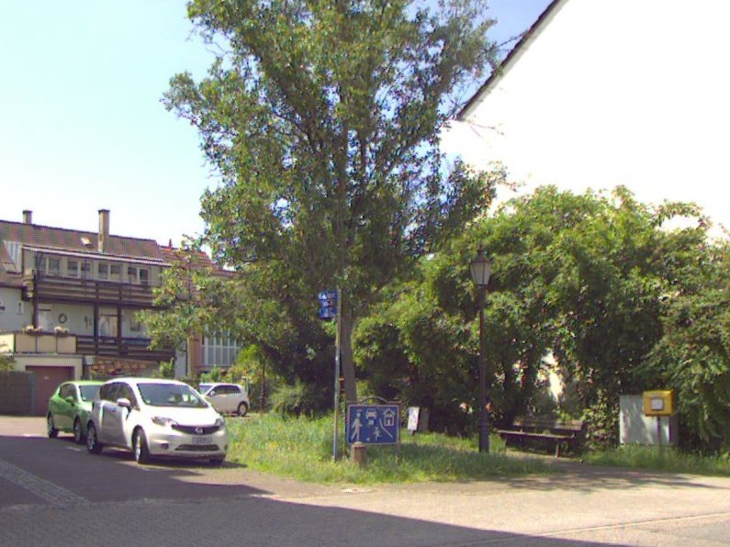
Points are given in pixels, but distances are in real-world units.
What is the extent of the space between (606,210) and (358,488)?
1234cm

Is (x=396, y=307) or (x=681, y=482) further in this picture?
(x=396, y=307)

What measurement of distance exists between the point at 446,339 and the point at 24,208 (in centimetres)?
3397

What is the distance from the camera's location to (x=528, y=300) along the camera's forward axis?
21533mm

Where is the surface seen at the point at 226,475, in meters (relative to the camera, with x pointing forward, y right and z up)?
(13.25, -2.08, -2.91)

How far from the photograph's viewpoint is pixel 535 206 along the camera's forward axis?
23401 millimetres

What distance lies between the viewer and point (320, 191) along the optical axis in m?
16.2

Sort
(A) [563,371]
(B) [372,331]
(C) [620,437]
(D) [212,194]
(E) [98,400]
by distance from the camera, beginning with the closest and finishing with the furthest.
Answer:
(D) [212,194] → (E) [98,400] → (C) [620,437] → (A) [563,371] → (B) [372,331]

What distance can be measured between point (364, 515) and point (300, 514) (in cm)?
73

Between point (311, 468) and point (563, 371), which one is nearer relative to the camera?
point (311, 468)

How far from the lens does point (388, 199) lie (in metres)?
18.6

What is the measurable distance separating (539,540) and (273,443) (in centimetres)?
961

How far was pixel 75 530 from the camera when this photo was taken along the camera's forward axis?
844cm

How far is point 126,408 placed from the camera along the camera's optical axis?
16.1 m

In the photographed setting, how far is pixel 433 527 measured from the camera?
9.80 meters

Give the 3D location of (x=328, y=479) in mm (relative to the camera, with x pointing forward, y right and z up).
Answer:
(13296, -548, -2945)

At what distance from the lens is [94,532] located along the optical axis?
8.38 meters

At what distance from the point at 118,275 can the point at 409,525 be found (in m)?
42.3

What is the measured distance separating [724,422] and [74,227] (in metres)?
40.9

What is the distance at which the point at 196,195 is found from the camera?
18.5 m

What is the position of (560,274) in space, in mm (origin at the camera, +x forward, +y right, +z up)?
(20315, 4104, -82)

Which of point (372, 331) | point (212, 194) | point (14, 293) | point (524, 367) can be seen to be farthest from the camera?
point (14, 293)
